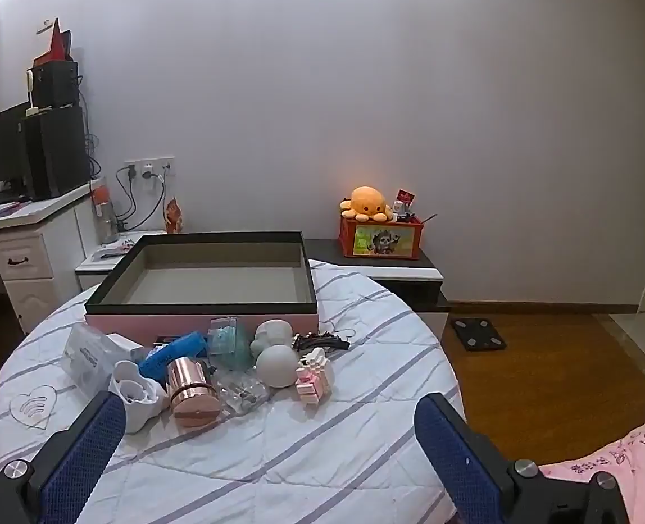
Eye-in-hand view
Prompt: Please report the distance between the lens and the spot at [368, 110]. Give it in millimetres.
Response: 1399 mm.

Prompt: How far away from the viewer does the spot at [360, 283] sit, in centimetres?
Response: 55 cm.

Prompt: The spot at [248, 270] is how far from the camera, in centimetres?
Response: 57 cm.

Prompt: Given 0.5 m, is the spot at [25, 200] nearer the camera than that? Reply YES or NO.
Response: NO.

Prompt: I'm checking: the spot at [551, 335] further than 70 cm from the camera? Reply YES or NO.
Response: YES.

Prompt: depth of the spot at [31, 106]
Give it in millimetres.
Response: 922 mm.

